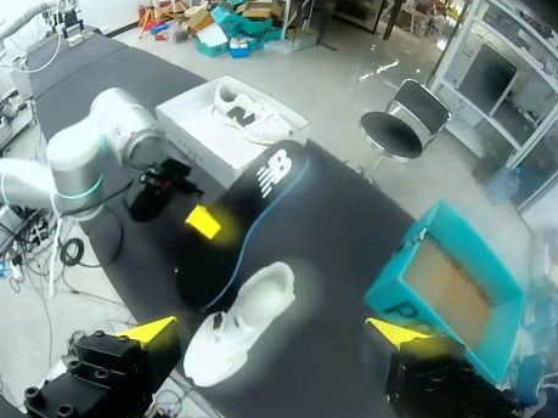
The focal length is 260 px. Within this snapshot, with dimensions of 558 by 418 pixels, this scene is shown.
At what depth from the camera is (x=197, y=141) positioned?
2.036 ft

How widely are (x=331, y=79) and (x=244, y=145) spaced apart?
234.3 cm

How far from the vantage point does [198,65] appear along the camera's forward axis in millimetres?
2549

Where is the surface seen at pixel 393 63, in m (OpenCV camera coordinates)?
(1.779, -2.314, 3.280)

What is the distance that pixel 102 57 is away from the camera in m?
1.118

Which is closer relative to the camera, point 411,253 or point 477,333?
point 411,253

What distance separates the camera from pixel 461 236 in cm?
55.4

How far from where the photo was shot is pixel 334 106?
229.5cm

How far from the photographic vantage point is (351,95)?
2.469m

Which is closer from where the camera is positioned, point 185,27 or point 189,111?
point 189,111

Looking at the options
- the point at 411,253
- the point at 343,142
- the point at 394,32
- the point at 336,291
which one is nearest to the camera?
the point at 411,253

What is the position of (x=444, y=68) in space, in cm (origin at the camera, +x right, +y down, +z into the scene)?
(174.1, -153.2, 200.7)

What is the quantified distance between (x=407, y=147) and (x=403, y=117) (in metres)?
1.362

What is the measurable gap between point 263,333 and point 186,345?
163 millimetres

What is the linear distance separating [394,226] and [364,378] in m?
0.413

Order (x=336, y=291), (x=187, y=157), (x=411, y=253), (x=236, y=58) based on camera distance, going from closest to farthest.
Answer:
(x=411, y=253), (x=336, y=291), (x=187, y=157), (x=236, y=58)

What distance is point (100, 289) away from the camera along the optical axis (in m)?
1.145

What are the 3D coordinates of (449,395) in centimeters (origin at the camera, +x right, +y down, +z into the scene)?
(4.8, 5.0, 4.5)

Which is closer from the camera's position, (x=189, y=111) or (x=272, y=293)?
(x=272, y=293)

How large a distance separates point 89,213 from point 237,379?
44.1 cm

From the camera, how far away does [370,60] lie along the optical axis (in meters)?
3.175

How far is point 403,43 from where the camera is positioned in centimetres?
407.9

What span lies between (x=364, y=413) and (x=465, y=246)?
1.633 ft
